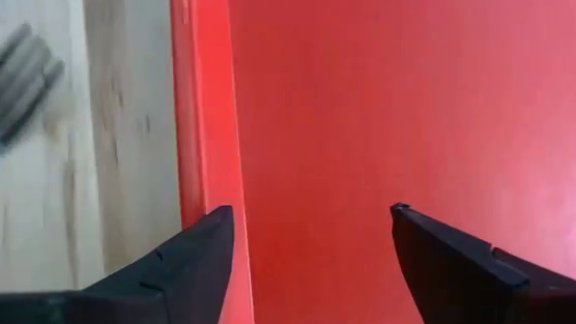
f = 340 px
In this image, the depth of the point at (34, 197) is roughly 131 millimeters.
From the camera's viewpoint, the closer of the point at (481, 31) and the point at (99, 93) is the point at (99, 93).
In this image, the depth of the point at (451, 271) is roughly 75 millimeters.
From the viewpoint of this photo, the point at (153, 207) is 137 millimeters away.
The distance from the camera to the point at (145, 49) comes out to 147 millimeters.
